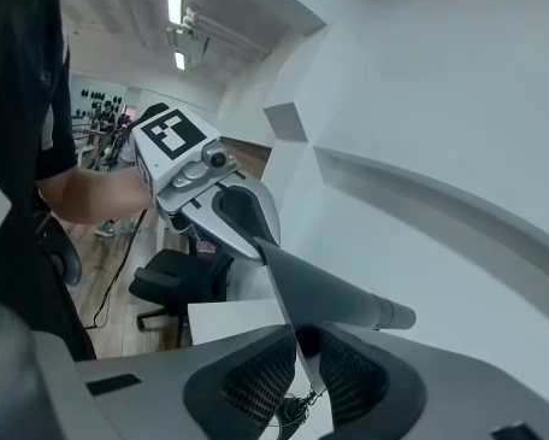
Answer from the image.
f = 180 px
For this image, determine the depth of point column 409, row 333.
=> 17.8 in
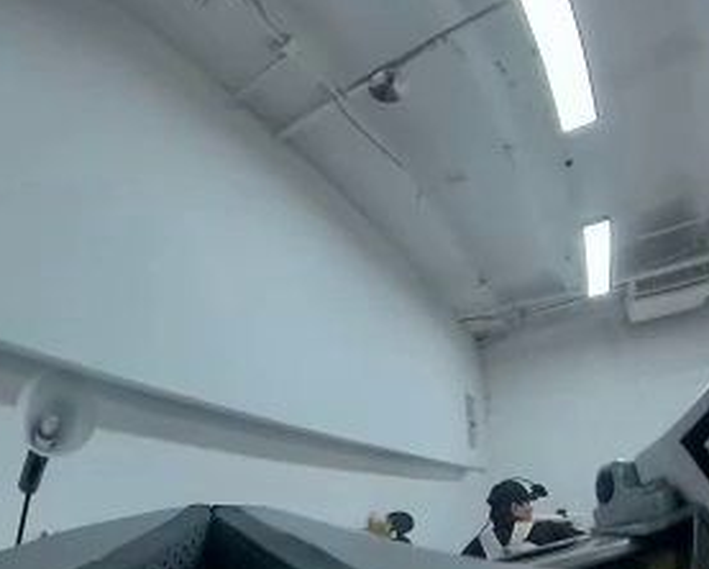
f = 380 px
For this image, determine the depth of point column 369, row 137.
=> 86.6 in
